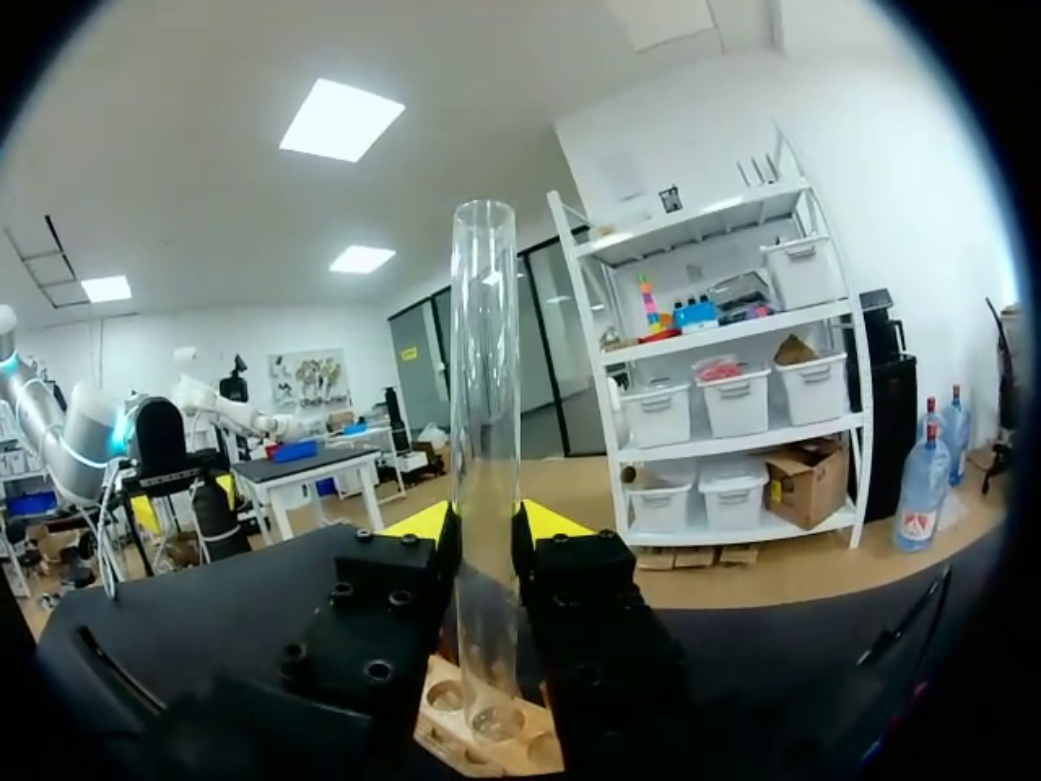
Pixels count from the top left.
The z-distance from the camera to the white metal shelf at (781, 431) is 92 centimeters.
